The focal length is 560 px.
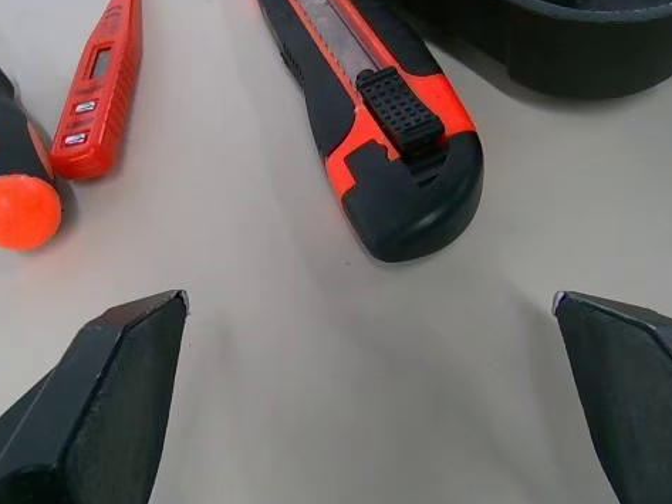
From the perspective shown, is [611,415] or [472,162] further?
[472,162]

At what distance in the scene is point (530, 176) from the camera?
0.132 m

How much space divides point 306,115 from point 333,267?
0.051 metres

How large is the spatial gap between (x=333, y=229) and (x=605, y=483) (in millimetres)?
77

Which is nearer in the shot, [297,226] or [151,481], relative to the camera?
[151,481]

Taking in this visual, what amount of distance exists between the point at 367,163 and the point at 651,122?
68 mm

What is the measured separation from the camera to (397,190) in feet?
0.392

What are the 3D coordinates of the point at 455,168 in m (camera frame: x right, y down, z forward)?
(0.026, -0.018, 0.124)

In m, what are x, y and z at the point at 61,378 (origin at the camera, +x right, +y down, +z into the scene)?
(-0.033, 0.015, 0.066)

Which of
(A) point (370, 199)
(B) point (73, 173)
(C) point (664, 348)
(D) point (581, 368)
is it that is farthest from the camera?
(B) point (73, 173)

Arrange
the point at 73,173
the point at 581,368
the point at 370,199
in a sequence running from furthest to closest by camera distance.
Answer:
the point at 73,173, the point at 370,199, the point at 581,368

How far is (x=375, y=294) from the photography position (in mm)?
123

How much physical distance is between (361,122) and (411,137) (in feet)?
0.050

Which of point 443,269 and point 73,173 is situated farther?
point 73,173

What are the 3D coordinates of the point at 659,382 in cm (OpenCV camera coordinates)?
(4.1, 1.7, 7.2)

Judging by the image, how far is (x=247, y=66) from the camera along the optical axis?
0.571 ft

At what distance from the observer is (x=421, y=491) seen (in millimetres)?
101

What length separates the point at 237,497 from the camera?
0.345 ft

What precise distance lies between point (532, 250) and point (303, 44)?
8.6cm

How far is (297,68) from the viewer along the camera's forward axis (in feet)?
0.520

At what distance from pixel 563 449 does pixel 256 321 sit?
0.218 ft

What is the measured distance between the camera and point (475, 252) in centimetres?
12.4

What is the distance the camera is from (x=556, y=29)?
5.01 inches
